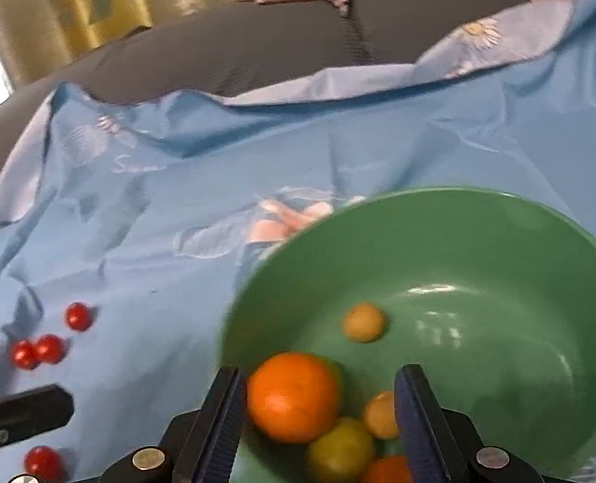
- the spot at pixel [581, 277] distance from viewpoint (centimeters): 19.8
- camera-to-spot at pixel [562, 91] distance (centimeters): 48.0
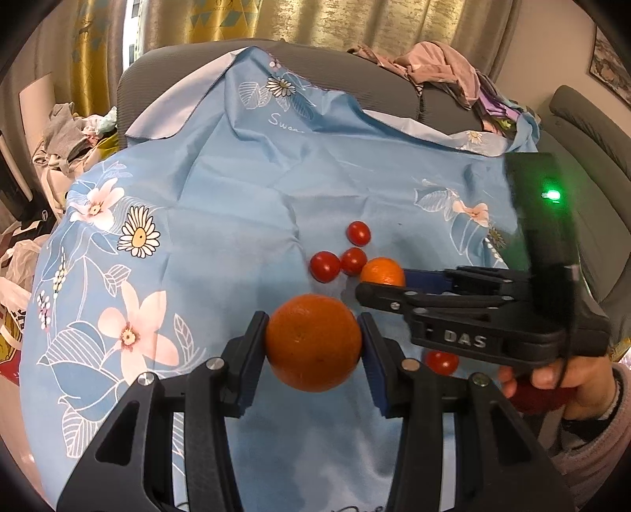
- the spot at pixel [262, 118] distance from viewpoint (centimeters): 41.5
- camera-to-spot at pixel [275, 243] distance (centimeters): 21.3
